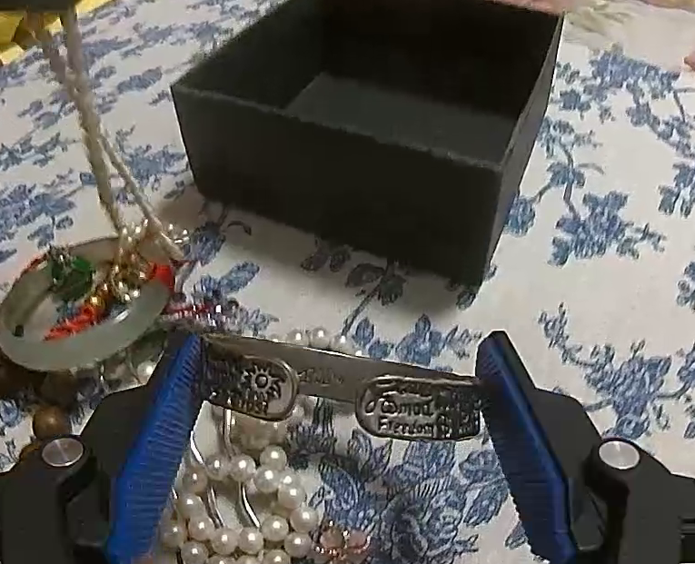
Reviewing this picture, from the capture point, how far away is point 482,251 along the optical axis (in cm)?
18.2

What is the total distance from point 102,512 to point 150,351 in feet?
0.391

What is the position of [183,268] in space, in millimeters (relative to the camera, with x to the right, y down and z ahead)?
(-64, -4, 213)

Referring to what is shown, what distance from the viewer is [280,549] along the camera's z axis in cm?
14.4

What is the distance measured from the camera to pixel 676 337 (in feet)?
0.588

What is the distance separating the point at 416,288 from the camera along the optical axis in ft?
0.663

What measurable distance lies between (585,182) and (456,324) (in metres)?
0.100

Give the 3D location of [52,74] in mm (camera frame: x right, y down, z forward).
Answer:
(-205, -138, 328)

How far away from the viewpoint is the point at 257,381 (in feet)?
0.404

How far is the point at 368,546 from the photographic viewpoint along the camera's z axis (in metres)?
0.143

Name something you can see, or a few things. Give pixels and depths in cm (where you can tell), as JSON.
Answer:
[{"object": "pearl strand", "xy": [99, 153]}, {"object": "silver cuff", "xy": [343, 381], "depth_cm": 13.0}, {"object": "black box", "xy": [372, 109], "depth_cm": 27.3}]

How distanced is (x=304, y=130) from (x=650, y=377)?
0.145 meters

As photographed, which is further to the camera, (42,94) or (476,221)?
(42,94)

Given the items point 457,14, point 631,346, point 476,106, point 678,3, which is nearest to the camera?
point 631,346

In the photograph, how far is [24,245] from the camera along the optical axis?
0.737 feet

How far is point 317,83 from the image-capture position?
0.288 meters

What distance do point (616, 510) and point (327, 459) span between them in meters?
0.106
